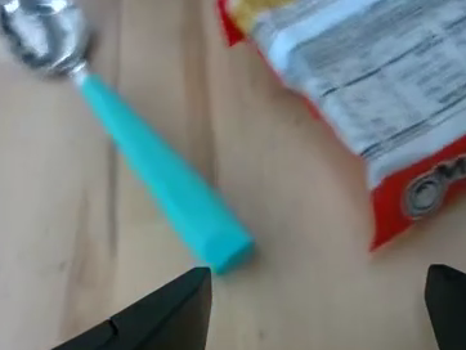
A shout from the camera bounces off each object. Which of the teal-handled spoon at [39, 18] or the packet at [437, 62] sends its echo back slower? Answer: the teal-handled spoon
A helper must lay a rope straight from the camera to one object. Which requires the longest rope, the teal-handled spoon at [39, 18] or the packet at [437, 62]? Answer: the teal-handled spoon
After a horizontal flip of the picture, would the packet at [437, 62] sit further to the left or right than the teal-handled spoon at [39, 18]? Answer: left
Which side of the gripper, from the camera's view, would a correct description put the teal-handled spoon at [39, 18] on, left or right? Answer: left
